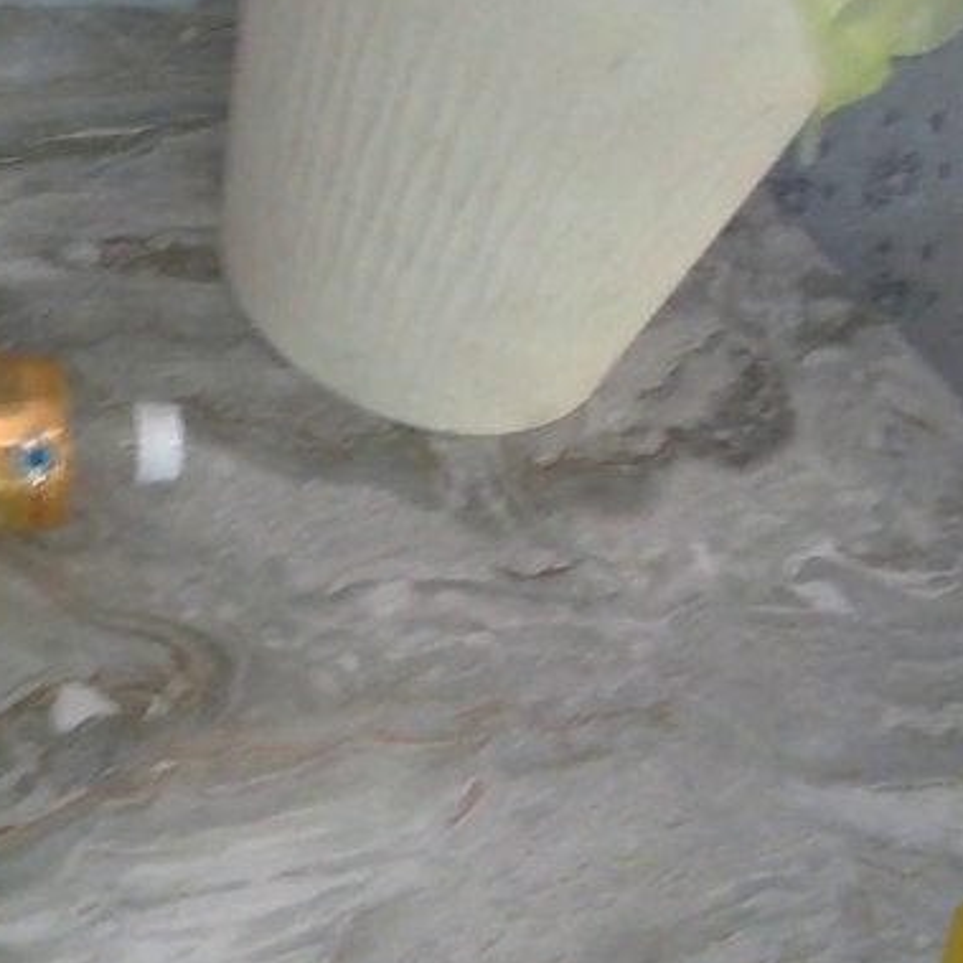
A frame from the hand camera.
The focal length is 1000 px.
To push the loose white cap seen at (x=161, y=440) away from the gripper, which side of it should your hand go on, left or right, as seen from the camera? right
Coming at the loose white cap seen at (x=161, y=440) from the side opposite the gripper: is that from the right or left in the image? left
